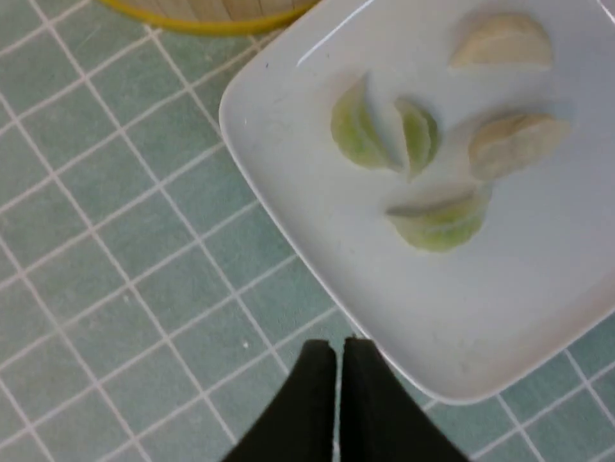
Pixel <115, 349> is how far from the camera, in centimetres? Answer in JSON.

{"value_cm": 34.1}

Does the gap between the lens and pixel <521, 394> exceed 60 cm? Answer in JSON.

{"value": false}

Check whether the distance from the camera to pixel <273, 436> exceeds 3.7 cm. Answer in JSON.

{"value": true}

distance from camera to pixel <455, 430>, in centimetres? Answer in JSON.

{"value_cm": 33.4}

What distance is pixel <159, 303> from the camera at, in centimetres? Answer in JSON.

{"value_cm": 34.2}

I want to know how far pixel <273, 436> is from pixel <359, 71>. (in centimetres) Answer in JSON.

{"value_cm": 29.0}

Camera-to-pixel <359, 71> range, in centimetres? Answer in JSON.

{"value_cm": 34.0}

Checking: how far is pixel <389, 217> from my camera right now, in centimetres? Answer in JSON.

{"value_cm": 32.9}

